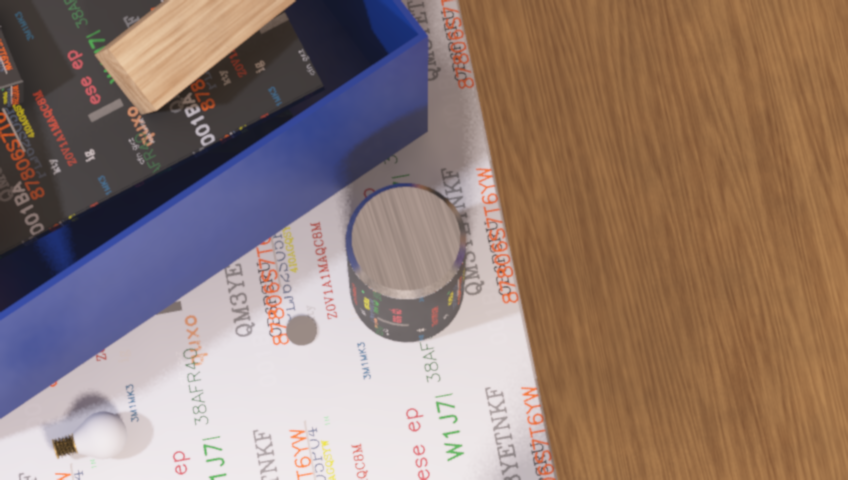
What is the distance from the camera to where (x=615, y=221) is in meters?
2.548

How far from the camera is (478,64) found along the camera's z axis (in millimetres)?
2595

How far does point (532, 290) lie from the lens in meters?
2.527

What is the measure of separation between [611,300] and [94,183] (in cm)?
95.9

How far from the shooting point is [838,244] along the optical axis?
100.04 inches

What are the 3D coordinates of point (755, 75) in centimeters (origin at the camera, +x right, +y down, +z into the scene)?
(32.1, -15.9, 259.2)

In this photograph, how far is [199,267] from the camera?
170.2 centimetres

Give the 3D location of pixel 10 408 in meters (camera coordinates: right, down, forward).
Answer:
(-0.262, 0.107, 1.701)

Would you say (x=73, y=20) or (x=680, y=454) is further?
(x=680, y=454)

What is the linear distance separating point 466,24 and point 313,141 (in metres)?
0.991

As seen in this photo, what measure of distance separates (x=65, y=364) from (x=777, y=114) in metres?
1.069

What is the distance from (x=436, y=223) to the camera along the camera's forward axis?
5.350 ft

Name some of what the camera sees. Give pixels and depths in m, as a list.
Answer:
- bulb [94, 437]: 1.674 m

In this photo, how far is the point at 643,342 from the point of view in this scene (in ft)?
8.242

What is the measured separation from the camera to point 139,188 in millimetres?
1750

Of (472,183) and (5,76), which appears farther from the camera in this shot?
(472,183)

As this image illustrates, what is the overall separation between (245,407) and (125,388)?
0.256ft

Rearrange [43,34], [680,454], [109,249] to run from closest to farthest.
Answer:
[109,249] → [43,34] → [680,454]
